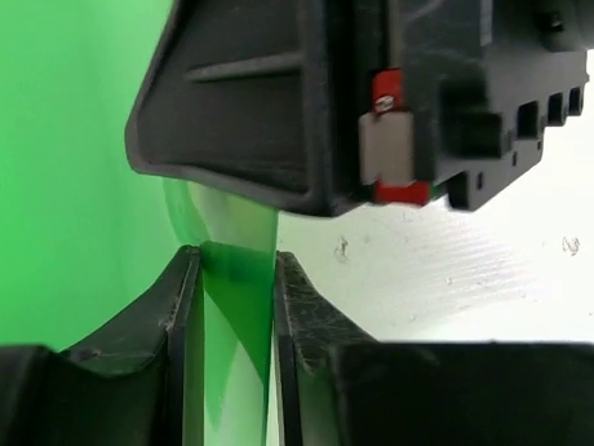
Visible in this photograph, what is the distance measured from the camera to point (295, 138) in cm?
9.4

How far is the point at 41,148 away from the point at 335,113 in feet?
0.850

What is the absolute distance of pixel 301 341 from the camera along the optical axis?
8.1 cm

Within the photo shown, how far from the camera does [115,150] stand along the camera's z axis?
26.5 centimetres

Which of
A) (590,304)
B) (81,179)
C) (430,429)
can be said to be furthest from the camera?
(81,179)

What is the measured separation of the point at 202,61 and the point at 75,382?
0.088 m

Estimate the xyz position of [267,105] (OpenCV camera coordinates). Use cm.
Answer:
(-0.6, -2.3, 9.7)

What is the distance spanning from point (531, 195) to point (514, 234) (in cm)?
1.7

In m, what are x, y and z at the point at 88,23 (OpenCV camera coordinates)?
(-0.116, -0.110, 0.269)

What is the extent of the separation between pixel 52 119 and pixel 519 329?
262 mm

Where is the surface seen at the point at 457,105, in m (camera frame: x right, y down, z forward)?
(0.022, -0.016, 0.070)

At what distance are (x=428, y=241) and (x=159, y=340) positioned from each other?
0.157 meters

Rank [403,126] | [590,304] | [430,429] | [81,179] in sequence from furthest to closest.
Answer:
1. [81,179]
2. [590,304]
3. [403,126]
4. [430,429]

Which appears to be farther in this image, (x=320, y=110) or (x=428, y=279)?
(x=428, y=279)

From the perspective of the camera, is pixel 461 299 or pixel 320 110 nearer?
pixel 320 110

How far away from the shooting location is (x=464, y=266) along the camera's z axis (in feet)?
0.697

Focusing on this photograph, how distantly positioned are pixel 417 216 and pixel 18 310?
23.2cm

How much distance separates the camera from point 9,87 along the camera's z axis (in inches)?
11.50

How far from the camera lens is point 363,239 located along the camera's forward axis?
221 mm

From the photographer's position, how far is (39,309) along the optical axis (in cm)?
28.2

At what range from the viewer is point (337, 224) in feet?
0.731

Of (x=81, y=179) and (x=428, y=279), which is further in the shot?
(x=81, y=179)

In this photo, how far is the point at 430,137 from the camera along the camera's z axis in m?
0.070
